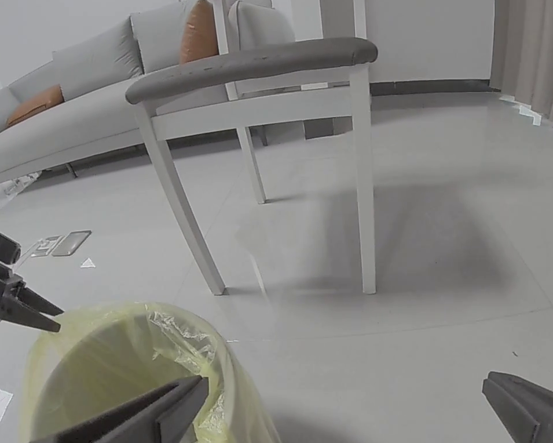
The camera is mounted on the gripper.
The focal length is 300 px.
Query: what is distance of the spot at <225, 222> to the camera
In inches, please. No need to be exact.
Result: 36 inches
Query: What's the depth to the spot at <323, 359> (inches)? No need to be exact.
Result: 19 inches
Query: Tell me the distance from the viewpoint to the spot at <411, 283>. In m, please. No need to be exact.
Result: 0.56 meters
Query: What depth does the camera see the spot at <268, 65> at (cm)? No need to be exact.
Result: 35 centimeters
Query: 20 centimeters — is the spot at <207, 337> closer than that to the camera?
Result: No
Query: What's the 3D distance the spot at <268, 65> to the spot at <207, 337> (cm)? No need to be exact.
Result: 31 centimeters
